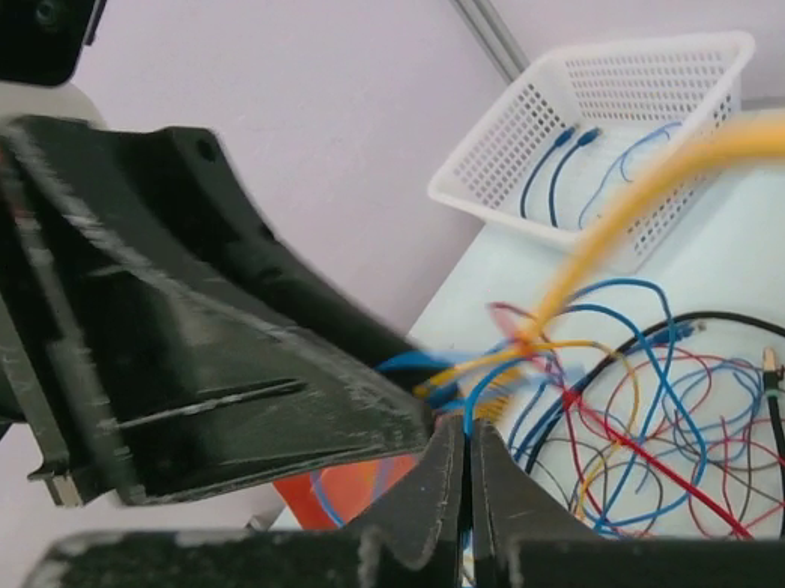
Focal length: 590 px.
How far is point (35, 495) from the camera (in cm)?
63.4
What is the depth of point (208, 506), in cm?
75.7
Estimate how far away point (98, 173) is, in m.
0.143
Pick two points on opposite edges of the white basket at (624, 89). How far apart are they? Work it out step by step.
Actual span ≈ 28.6 cm
Opposite edges: (477, 215), (701, 34)
Apparent span = √((701 - 477)² + (215 - 34)²) = 288 px
